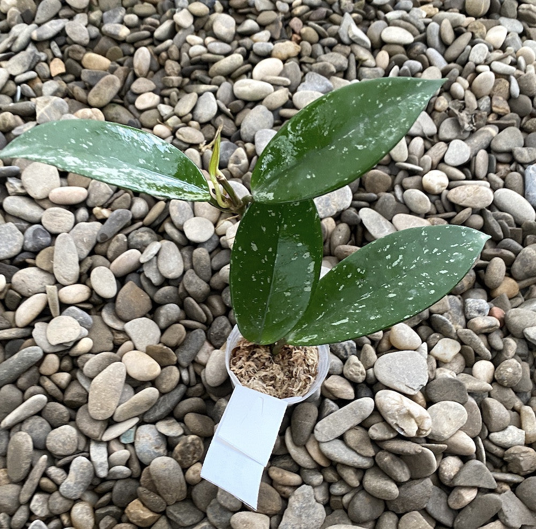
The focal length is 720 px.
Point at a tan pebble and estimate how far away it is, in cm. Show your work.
Location: (106, 391)
Endpoints: (95, 419), (118, 361)
Size in the image = sqrt((118 - 95)^2 + (419 - 361)^2) = 62 px
True size: about 4.1 cm
Depth = focal length * true size / size in the image = 720 * 4.1 / 62 = 47.6 cm
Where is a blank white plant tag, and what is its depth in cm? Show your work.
Location: (244, 443)
Endpoints: (229, 492), (259, 392)
Size in the image = sqrt((259 - 229)^2 + (492 - 392)^2) = 104 px
True size: about 6.2 cm
Depth = focal length * true size / size in the image = 720 * 6.2 / 104 = 42.9 cm
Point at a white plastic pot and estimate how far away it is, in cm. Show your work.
Location: (288, 400)
Endpoints: (225, 353), (325, 377)
Size in the image = sqrt((325 - 225)^2 + (377 - 353)^2) = 103 px
True size: about 6.7 cm
Depth = focal length * true size / size in the image = 720 * 6.7 / 103 = 46.8 cm
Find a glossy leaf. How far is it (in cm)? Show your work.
Location: (388, 283)
Endpoints: (287, 338), (483, 233)
Size in the image = sqrt((483 - 287)^2 + (338 - 233)^2) = 222 px
True size: about 12.3 cm
Depth = focal length * true size / size in the image = 720 * 12.3 / 222 = 39.9 cm
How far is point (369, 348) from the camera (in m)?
0.497
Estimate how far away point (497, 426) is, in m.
0.485
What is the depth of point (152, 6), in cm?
62.9
